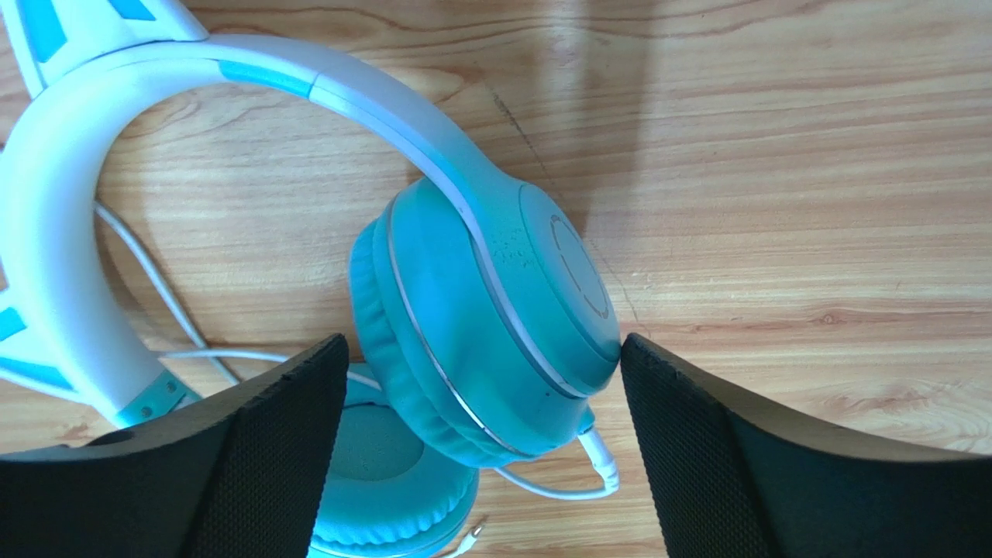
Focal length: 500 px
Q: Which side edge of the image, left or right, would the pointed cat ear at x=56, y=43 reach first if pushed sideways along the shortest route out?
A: left
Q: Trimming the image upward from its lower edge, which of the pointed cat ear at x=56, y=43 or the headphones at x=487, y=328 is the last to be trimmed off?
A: the pointed cat ear
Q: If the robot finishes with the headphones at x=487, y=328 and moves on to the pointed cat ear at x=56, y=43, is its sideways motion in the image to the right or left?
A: left
